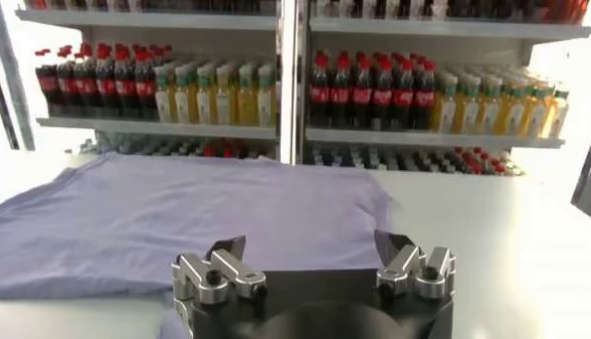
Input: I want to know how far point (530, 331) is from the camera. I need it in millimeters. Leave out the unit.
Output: 288
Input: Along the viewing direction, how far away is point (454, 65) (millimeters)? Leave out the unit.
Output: 1319
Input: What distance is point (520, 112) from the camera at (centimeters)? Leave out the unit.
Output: 106.9
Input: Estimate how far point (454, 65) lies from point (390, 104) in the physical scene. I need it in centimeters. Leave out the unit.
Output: 42.9
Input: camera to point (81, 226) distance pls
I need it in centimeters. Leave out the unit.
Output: 43.3
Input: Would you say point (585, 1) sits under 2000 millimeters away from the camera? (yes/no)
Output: yes
